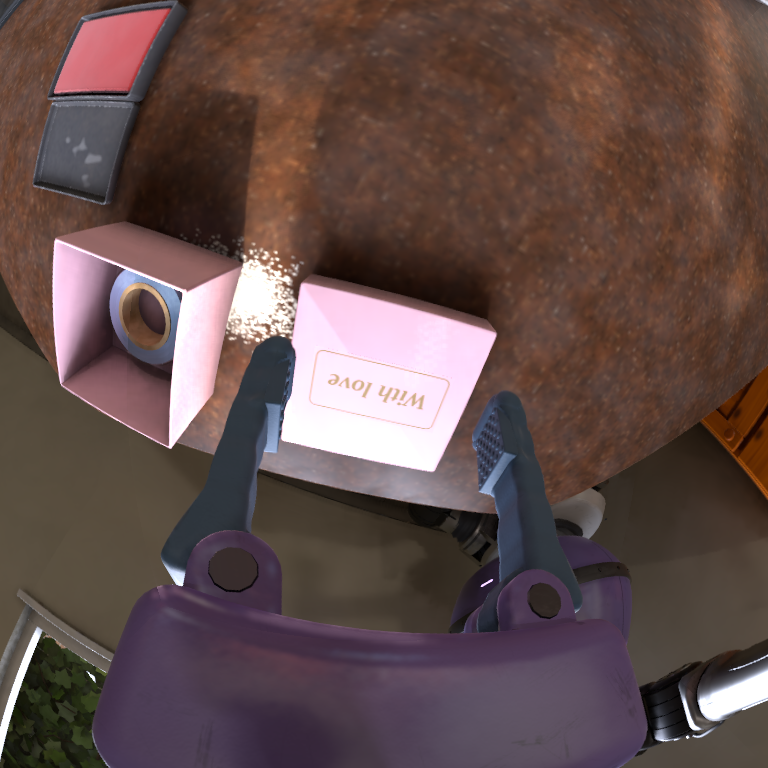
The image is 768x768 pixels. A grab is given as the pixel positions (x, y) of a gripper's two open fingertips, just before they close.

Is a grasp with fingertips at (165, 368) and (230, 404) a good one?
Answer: Yes

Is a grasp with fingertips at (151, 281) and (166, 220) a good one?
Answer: Yes

